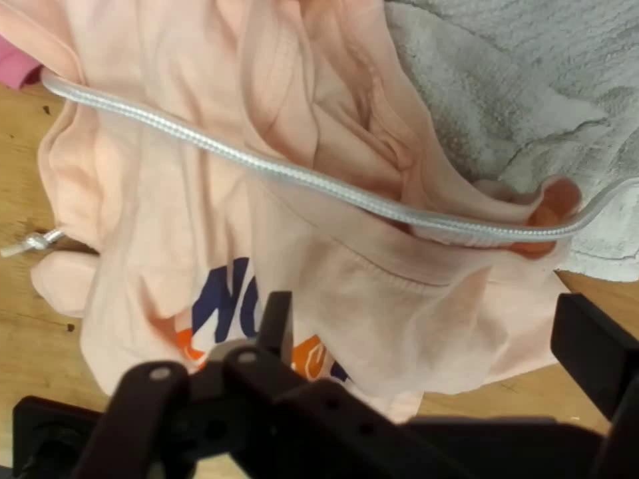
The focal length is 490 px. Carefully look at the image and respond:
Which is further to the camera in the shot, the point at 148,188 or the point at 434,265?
the point at 148,188

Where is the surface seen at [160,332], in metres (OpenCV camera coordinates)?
(-0.076, 0.045, 0.236)

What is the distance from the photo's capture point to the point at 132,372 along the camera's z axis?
0.357ft

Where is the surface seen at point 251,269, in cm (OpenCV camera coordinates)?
(-3.0, 1.3, 21.4)

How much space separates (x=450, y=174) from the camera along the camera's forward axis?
17.6cm

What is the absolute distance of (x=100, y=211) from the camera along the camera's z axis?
246mm

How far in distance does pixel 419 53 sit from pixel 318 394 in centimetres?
13.3

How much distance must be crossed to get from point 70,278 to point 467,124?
0.245m

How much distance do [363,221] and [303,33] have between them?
0.230ft

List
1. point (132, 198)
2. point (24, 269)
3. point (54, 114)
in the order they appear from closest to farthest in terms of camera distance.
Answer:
point (132, 198) < point (54, 114) < point (24, 269)

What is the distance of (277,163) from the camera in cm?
16.8

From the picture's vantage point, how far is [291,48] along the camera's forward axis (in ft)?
0.558

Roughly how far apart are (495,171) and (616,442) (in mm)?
134

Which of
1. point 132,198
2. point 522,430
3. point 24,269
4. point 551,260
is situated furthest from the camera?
point 24,269

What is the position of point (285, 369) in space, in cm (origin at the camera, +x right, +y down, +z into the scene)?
(-0.8, 3.0, 11.1)

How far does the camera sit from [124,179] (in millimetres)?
228

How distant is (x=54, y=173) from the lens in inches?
9.26

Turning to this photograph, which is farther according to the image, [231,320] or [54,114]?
[54,114]

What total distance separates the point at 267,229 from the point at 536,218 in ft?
0.342

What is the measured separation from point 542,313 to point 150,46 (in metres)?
0.248

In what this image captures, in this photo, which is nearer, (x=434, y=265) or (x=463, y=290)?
(x=434, y=265)

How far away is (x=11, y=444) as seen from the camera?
0.383 m

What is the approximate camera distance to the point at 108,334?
0.800 ft
